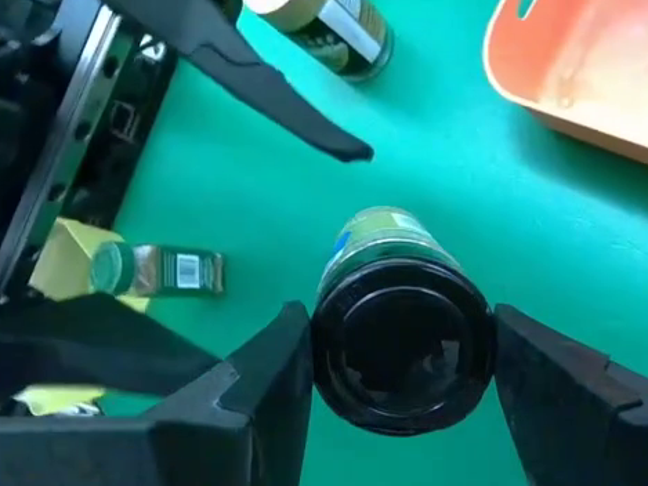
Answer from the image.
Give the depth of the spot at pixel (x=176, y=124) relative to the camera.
0.51 m
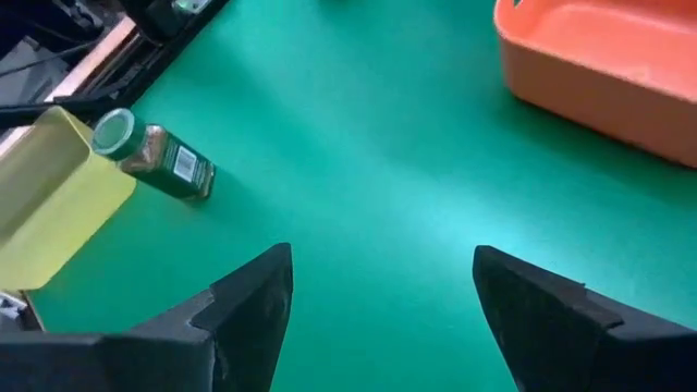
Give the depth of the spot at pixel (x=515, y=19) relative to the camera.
0.29 m
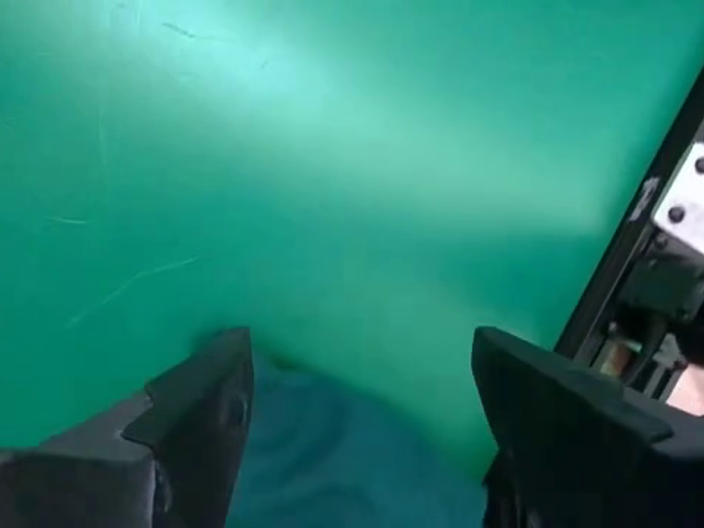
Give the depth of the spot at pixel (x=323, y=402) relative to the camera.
0.25 m
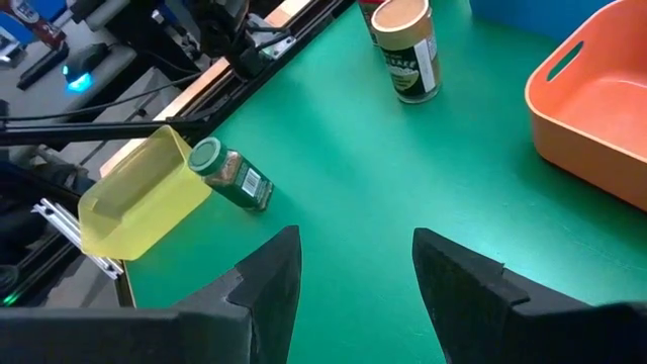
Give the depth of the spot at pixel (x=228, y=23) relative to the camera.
0.46 m
